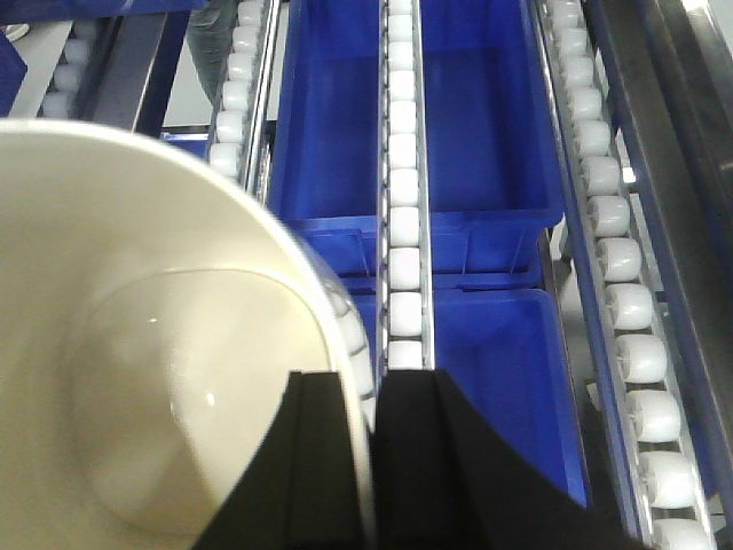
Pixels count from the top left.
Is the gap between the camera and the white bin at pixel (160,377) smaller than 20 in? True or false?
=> true
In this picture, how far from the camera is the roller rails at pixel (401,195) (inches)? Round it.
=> Measured from the camera, the roller rails at pixel (401,195) is 17 in away.
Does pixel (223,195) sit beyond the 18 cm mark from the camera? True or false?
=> false
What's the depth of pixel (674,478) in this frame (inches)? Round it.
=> The depth of pixel (674,478) is 13 in.
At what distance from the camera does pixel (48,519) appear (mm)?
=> From the lens, pixel (48,519) is about 159 mm away.
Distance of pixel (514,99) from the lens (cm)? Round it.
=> From the viewpoint of this photo, pixel (514,99) is 87 cm away.
